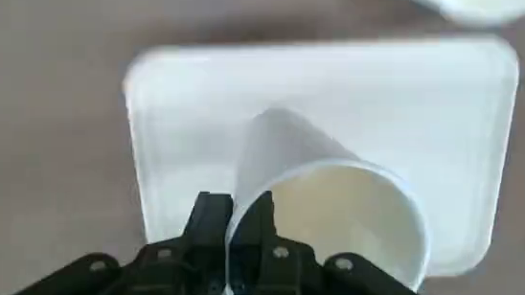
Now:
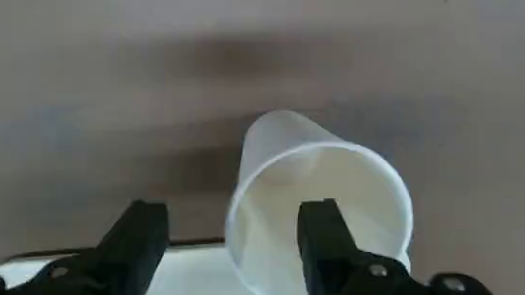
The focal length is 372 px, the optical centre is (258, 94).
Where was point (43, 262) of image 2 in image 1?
[184, 53]
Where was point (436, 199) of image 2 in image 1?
out of view
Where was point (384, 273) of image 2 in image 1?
on the gripper
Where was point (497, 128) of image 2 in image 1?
out of view
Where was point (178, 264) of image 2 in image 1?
[302, 63]
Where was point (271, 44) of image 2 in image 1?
out of view
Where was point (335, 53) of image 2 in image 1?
out of view
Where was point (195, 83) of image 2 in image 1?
out of view
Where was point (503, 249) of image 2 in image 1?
out of view
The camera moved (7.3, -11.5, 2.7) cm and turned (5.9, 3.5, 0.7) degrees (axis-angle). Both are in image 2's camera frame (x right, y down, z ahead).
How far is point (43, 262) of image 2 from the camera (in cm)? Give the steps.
Same point in image 1: (184, 53)
Lens distortion: small
Without the rotation = (184, 53) rotated by (-5.9, -3.5, -0.7) degrees = (160, 92)
Shift in y = 92 − 262 = -170 px
Pixels from centre = 92 − 94 = -2 px
Depth = (focal length × move down − pixels from centre × move ahead) ÷ shift = (372 × (-11.5) − (-2) × 2.7) ÷ (-170) = (-4278 − (-5.4)) ÷ (-170) = -4272.6 ÷ (-170) = 25.1 cm
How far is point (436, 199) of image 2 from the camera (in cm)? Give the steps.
Same point in image 1: out of view, so can't triangulate
Depth ≈ 27.7 cm
